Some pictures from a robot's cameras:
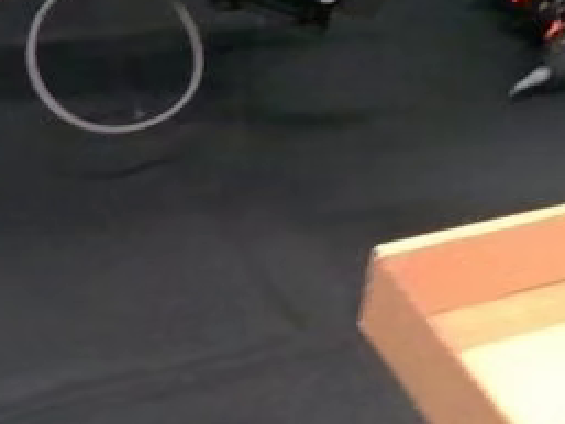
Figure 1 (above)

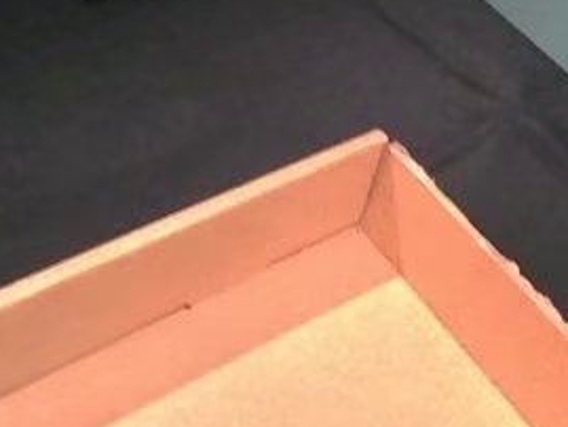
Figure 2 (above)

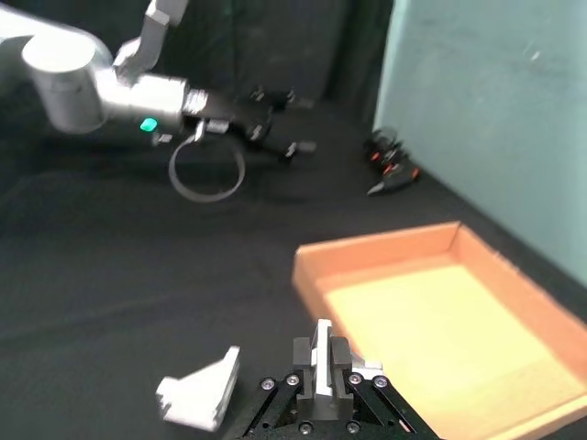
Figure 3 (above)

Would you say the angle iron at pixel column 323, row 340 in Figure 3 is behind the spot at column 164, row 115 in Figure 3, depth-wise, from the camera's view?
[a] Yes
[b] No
b
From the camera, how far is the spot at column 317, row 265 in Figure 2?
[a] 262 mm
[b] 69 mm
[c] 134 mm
a
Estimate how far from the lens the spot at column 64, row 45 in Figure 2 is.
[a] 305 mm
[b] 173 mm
a
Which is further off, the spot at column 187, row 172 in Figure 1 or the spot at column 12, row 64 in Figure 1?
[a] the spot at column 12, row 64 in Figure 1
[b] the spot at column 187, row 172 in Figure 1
a
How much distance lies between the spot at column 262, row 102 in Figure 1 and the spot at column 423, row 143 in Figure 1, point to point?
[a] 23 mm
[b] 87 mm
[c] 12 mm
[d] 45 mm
b
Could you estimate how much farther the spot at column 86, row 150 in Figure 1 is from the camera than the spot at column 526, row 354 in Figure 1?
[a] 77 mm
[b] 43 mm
a
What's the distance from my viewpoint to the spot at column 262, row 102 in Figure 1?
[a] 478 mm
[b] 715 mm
a
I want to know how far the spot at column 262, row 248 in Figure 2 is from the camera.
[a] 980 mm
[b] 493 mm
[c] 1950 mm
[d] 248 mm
d
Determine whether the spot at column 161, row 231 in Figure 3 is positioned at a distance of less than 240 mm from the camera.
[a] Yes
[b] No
b
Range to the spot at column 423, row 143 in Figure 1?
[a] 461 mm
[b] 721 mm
a
